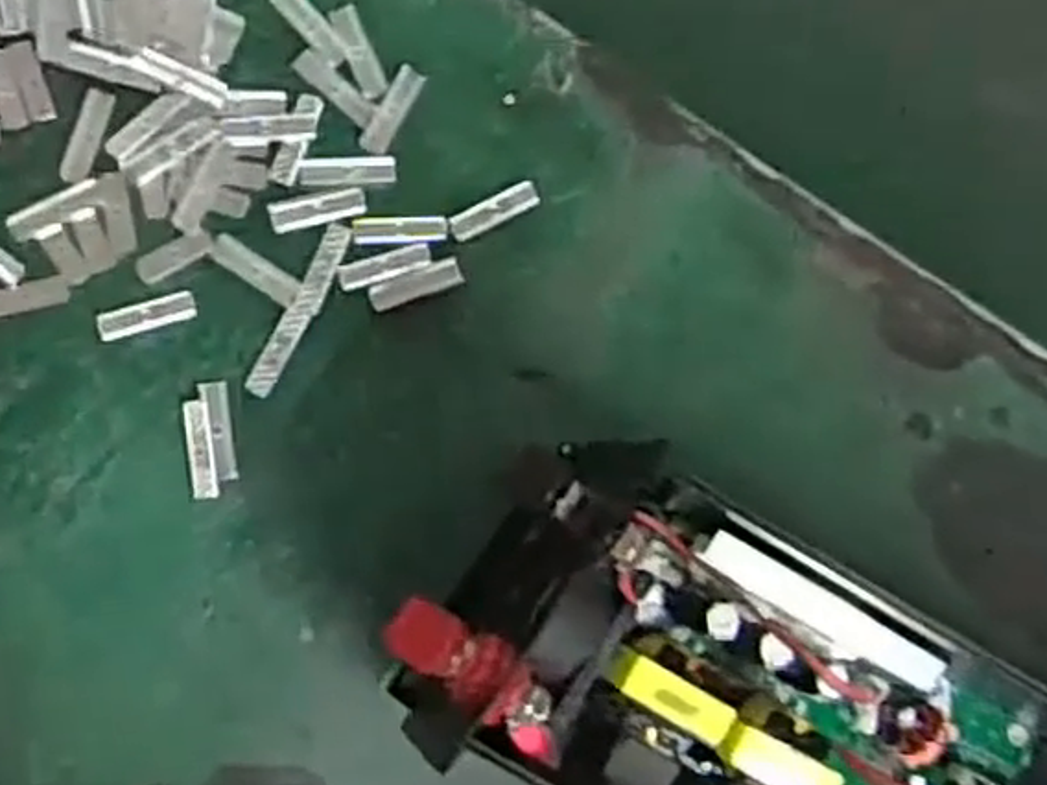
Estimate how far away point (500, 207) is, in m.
0.417
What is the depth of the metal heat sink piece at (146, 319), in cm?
40.1
